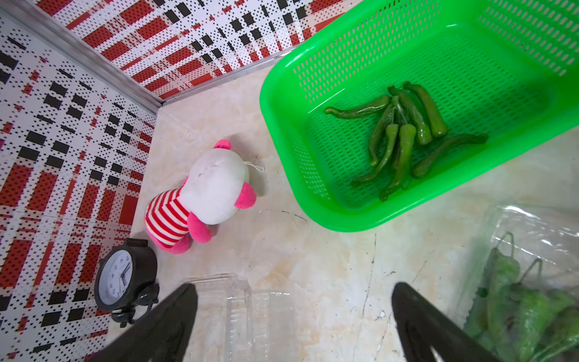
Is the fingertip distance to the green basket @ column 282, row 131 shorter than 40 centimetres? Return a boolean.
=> true
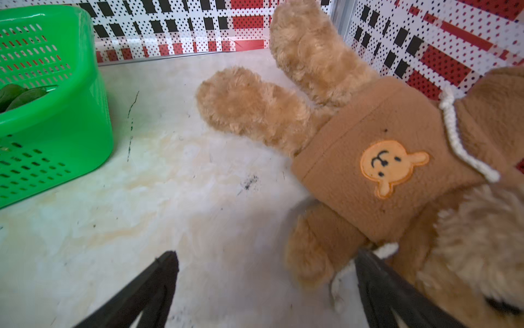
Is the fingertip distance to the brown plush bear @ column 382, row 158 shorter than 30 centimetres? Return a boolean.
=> true
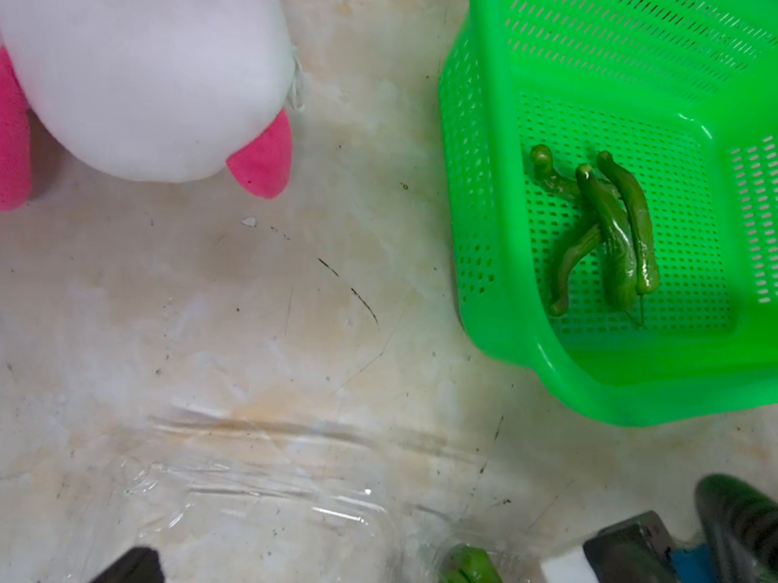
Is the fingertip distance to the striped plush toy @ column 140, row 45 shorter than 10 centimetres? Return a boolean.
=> false
